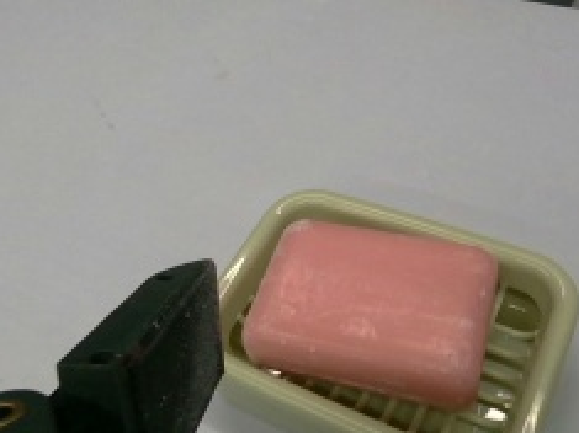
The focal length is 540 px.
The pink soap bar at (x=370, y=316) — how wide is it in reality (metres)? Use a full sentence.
The pink soap bar at (x=370, y=316) has a width of 0.052 metres.
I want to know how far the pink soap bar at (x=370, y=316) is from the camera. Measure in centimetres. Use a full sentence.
The estimated depth of the pink soap bar at (x=370, y=316) from the camera is 16.6 centimetres.
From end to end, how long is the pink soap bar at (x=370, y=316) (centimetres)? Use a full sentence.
The physical length of the pink soap bar at (x=370, y=316) comes to roughly 7.3 centimetres.
